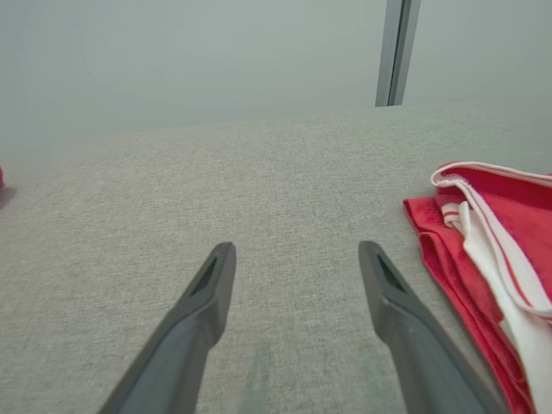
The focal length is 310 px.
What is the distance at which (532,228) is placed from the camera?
0.495 ft

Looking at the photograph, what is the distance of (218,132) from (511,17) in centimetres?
64.6

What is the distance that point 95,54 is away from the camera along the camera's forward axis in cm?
57.4

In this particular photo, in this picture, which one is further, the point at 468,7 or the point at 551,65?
the point at 551,65

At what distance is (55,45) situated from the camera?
0.561 metres

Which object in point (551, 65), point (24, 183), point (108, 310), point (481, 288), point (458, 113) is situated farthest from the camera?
point (551, 65)

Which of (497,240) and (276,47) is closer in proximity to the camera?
(497,240)

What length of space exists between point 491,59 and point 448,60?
3.84 inches

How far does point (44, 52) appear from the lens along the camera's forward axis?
1.860 ft

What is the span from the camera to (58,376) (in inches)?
5.50

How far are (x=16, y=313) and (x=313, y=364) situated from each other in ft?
0.529

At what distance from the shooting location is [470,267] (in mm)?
144

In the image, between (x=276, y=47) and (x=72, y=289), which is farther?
(x=276, y=47)

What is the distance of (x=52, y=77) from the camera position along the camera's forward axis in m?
0.590

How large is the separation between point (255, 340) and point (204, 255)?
65 millimetres

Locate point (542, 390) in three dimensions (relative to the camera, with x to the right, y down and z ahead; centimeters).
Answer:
(10.0, 6.9, 9.9)

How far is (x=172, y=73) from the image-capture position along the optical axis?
1.977 ft

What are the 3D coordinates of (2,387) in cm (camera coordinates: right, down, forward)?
(-12.4, 8.1, 13.9)

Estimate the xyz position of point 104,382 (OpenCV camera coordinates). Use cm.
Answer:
(-7.5, 7.7, 13.5)

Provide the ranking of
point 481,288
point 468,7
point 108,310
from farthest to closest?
point 468,7
point 108,310
point 481,288

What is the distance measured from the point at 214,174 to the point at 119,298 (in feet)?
0.406

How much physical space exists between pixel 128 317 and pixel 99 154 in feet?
0.728

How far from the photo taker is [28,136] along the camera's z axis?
25.60 inches
